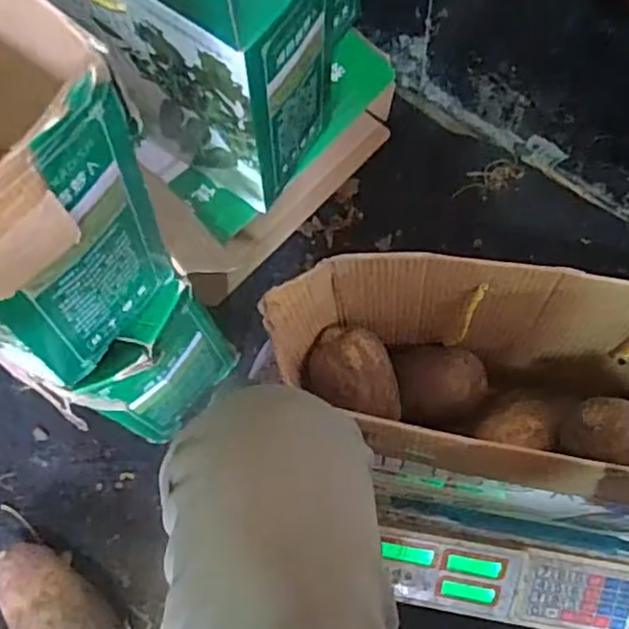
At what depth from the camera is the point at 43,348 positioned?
1.622ft

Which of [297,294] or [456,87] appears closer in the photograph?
[297,294]

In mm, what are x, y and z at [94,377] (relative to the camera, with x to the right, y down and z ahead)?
(-182, 57, 575)

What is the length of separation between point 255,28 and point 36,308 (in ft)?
0.86

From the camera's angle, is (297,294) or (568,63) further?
(568,63)

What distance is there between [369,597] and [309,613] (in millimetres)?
41

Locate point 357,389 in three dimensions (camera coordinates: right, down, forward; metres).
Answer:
(0.037, 0.064, 0.540)

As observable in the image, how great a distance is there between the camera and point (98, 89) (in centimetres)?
37.4

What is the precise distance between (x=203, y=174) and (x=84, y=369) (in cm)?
30.3

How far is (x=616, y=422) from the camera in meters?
0.48

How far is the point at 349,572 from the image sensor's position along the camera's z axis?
319 mm

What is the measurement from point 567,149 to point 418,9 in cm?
24.2

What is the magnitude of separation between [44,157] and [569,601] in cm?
62.7

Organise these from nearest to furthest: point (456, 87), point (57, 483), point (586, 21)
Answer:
point (586, 21)
point (57, 483)
point (456, 87)

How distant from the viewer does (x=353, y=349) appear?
54.5 cm

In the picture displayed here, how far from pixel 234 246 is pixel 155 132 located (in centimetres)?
16.9

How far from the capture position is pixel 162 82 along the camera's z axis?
0.64 metres

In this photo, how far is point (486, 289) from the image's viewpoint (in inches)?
19.42

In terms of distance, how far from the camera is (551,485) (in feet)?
1.47

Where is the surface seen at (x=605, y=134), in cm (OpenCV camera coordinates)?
(33.4, -20.1, 75.5)

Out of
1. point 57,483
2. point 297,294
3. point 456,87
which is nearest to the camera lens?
point 297,294

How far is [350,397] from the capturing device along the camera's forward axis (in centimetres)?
54.3

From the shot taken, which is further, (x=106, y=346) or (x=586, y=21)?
(x=586, y=21)
